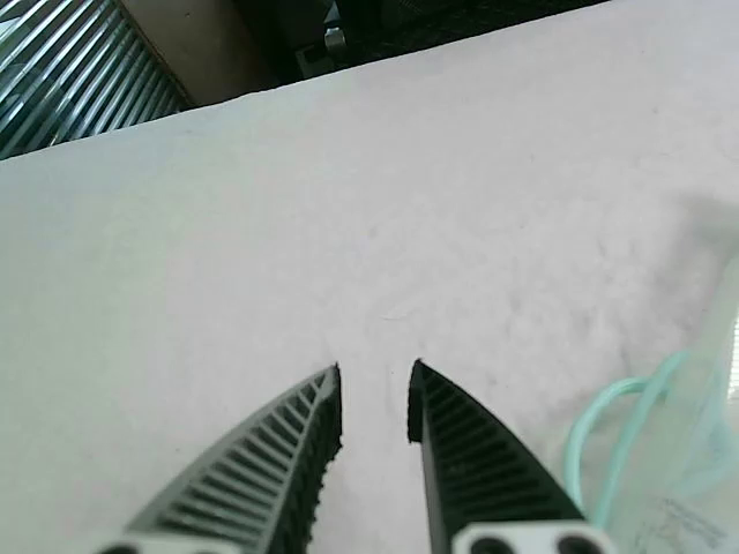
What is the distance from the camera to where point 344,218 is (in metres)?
0.286

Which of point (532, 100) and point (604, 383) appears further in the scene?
point (532, 100)

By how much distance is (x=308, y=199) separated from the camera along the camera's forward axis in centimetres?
30.4

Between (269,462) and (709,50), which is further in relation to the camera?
(709,50)

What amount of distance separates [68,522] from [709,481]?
237mm

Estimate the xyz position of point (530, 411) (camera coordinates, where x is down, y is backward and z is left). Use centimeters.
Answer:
(4.9, -19.4, -6.0)

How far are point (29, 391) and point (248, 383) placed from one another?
120mm

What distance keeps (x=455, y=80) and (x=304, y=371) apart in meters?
0.224

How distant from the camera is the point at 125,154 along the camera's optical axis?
0.380m

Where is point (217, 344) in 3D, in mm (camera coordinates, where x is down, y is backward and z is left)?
(31, -251, 73)

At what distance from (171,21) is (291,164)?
0.735m

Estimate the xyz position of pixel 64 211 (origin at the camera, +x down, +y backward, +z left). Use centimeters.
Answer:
(-4.6, -35.4, 20.7)

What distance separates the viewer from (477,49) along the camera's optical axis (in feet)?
1.193

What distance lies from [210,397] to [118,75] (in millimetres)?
742

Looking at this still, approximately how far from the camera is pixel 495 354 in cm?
21.2

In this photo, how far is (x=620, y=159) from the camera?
0.265m

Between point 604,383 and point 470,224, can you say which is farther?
point 470,224

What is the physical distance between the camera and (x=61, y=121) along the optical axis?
69.7 cm

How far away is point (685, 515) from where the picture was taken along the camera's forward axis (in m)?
0.162

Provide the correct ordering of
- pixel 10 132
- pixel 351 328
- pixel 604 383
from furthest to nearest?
pixel 10 132, pixel 351 328, pixel 604 383

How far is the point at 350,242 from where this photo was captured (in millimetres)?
273

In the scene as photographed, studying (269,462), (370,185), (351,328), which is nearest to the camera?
(269,462)

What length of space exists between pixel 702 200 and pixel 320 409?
0.696ft
